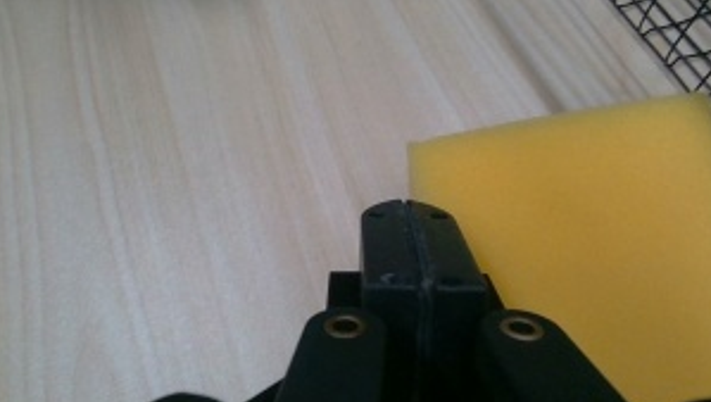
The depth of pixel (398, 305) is 7 centimeters.
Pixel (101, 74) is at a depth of 17 centimeters.
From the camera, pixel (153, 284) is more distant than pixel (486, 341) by 7 centimeters.
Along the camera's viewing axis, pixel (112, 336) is 14 centimeters out.
